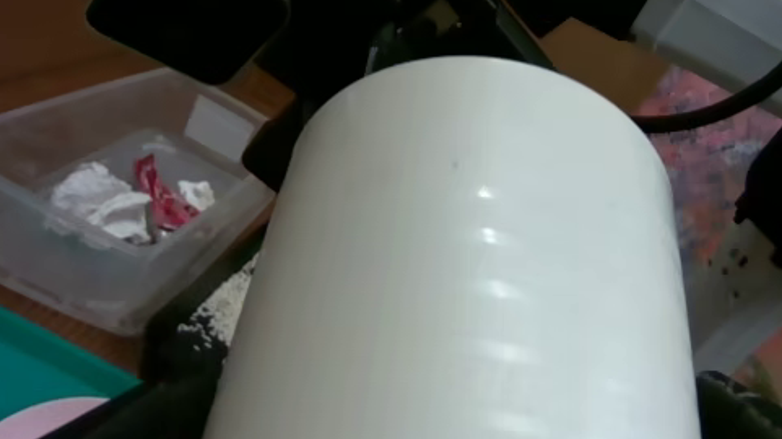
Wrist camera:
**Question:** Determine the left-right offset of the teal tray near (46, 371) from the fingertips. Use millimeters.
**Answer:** 313 mm to the left.

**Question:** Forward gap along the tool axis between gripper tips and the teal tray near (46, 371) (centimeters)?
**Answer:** 23.5 cm.

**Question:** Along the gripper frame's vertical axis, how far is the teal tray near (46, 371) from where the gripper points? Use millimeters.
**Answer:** 222 mm down.

